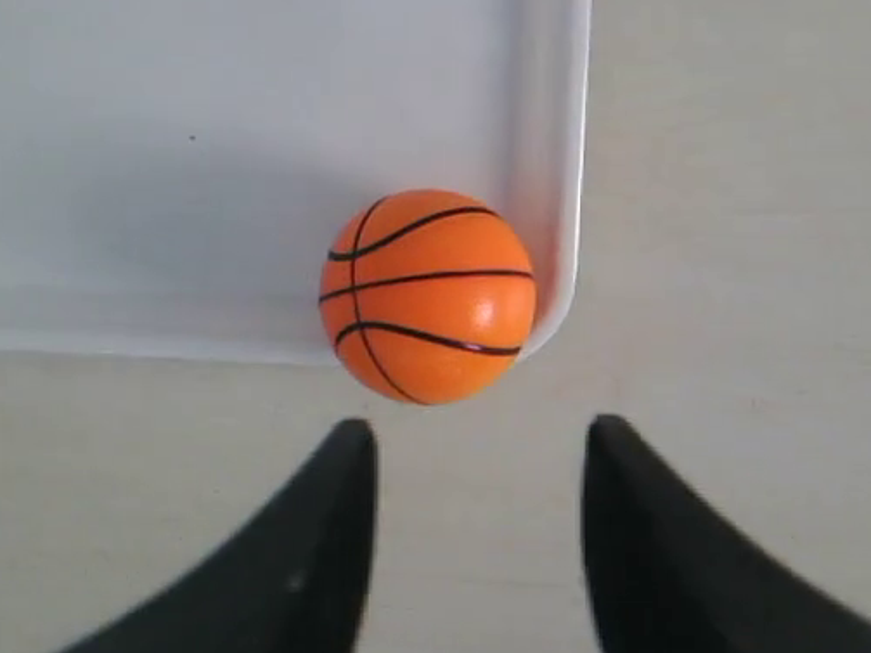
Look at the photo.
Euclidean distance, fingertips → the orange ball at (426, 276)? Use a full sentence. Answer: The gap between the jaw tips and the orange ball at (426, 276) is about 9.6 cm.
